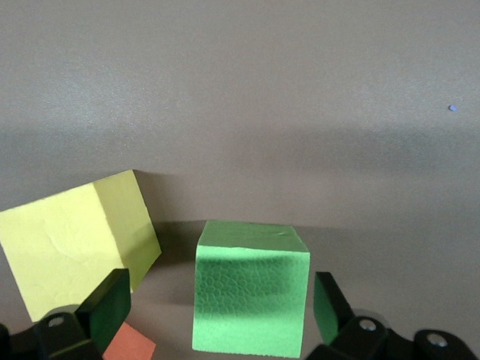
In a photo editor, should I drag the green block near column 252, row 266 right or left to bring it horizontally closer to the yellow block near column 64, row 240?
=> left
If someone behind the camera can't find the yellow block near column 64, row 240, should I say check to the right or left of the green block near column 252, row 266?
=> left
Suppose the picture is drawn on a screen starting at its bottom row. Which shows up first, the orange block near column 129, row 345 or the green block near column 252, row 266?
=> the orange block
